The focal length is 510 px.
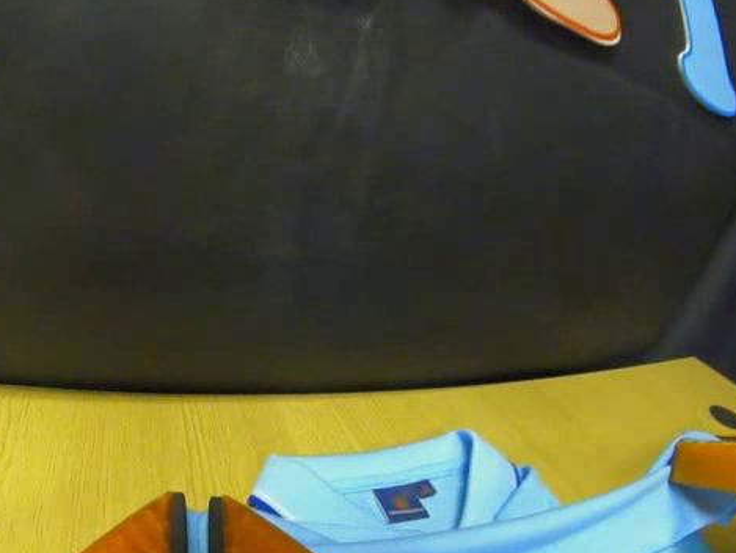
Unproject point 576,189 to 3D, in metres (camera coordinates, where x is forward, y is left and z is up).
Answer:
(0.373, -0.171, 0.076)

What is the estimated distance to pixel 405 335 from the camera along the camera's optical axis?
35.0cm

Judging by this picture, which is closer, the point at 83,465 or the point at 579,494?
the point at 83,465

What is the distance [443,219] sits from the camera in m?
0.326

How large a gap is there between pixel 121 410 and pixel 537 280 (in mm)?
320

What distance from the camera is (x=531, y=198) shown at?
35.4 centimetres

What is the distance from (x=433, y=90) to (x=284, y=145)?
104 mm

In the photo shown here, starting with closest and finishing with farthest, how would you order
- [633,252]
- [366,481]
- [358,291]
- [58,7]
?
[58,7]
[366,481]
[358,291]
[633,252]

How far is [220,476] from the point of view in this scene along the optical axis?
24.1 cm

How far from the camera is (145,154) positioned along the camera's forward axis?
0.233 m

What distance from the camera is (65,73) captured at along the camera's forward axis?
0.198 meters

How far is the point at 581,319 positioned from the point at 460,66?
0.275 meters

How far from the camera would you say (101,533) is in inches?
6.93

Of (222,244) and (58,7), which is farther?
(222,244)

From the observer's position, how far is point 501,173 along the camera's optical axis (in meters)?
0.335

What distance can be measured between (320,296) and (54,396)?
183mm

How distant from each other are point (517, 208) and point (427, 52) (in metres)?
0.136

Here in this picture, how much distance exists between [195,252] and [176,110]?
89mm

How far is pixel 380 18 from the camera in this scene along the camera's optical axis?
0.260 m

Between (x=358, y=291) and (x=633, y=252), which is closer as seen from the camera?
(x=358, y=291)

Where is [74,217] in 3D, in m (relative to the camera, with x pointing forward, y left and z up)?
(0.228, 0.151, 0.037)

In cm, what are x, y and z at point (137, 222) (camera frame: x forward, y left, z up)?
(24.4, 12.1, 3.4)

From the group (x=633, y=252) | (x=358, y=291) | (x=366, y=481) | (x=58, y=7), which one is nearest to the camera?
(x=58, y=7)
